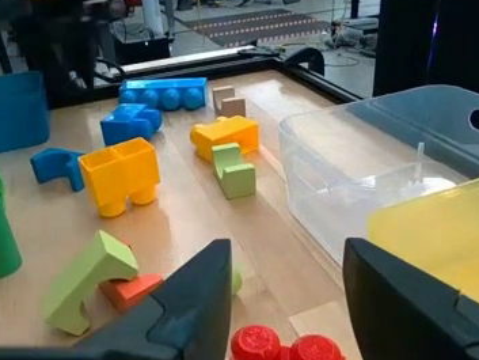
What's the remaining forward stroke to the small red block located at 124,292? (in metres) The small red block located at 124,292: 0.149 metres.
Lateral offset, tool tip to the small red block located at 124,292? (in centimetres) It comes to 9.0 centimetres to the left.
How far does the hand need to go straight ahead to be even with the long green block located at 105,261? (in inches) Approx. 5.8 inches.
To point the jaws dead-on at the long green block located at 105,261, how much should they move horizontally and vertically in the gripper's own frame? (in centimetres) Go 9.9 centimetres to the left and 8.3 centimetres down.
